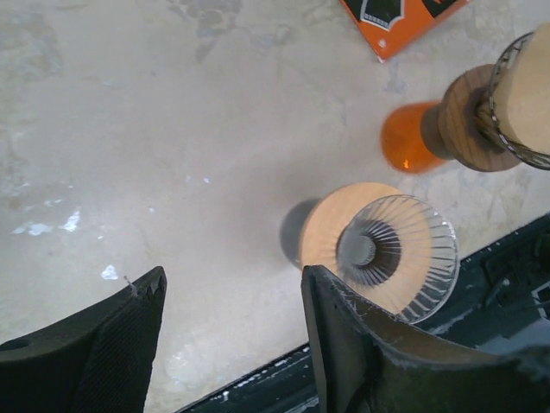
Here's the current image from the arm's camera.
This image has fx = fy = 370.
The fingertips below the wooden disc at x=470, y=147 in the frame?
Yes.
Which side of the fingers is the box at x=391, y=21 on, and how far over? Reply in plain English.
The left/right gap between the gripper fingers and the box at x=391, y=21 measures 16 centimetres right.
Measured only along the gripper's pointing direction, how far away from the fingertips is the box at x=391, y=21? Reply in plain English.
The fingertips would draw even with the box at x=391, y=21 after a forward move of 36 centimetres.
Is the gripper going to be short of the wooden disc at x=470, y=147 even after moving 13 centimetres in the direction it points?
Yes.
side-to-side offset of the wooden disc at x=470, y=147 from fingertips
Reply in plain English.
Seen from the wrist camera, the wooden disc at x=470, y=147 is offset from the fingertips by 20 centimetres right.
